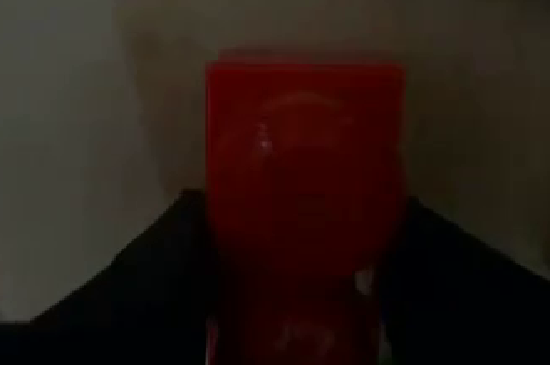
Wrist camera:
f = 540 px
Does a 1 centimeter opening suffice to grasp the red block across its width?
[1] Yes
[2] No

2

Could you estimate how far the red block is from the camera?
[1] 7.2 centimeters
[2] 3.7 centimeters
[3] 0.9 centimeters
[4] 1.9 centimeters

1

